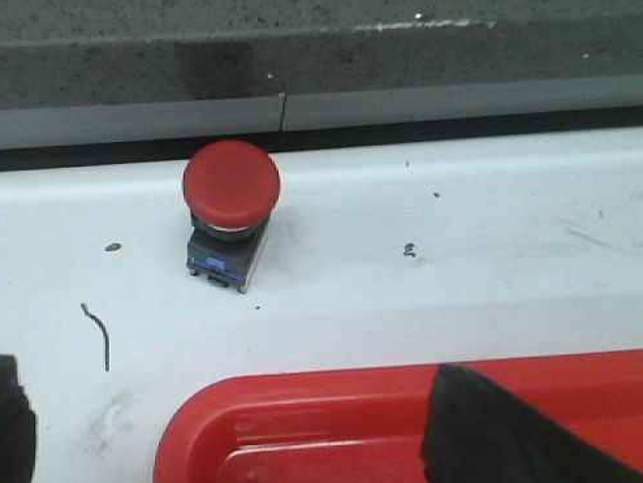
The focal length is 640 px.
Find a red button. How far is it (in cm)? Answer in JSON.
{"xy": [232, 179], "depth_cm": 24.4}
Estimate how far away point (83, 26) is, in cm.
24.6
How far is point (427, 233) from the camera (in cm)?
31.6
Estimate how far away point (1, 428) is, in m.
0.09
